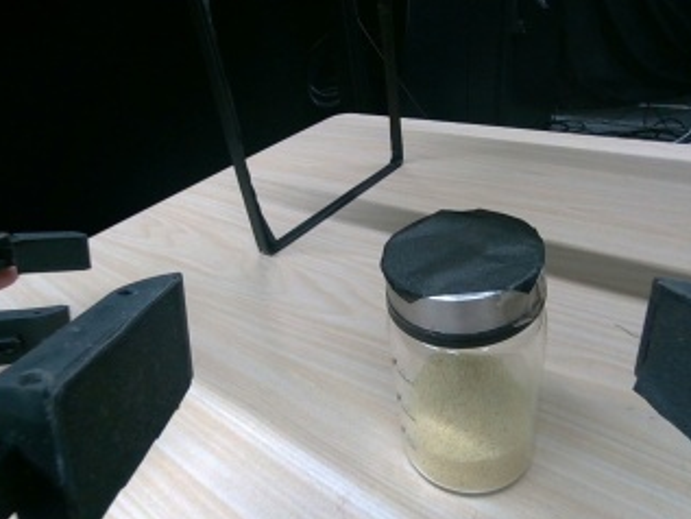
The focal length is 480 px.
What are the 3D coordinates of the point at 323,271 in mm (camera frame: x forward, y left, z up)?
(355, 16, -9)

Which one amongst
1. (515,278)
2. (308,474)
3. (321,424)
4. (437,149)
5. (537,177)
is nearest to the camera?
(515,278)

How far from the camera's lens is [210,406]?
26.1 centimetres

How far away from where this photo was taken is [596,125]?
208.9 centimetres

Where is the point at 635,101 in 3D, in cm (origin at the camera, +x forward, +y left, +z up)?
(199.2, -126.4, 68.9)

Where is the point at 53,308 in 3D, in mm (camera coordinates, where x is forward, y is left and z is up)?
(213, 128, -22)

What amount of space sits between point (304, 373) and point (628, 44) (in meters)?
2.228

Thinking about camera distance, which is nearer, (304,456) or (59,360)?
(59,360)

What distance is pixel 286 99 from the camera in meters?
1.601

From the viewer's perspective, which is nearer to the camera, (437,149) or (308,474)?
(308,474)

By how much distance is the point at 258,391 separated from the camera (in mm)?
264

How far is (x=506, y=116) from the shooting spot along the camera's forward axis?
5.638ft

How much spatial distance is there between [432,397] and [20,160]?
3.584ft

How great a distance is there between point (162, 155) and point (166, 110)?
11.6cm

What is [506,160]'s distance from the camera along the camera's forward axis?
1.557 feet

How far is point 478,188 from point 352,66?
1256 millimetres

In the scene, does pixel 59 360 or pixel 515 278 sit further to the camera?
pixel 515 278

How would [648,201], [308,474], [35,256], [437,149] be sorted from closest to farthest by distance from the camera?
[308,474], [35,256], [648,201], [437,149]

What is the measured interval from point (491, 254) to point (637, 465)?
125 millimetres

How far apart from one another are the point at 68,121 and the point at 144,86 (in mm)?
206

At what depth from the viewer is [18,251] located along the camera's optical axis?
287 mm

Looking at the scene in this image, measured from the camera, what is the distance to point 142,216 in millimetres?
489

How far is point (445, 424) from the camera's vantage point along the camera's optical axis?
17.3cm
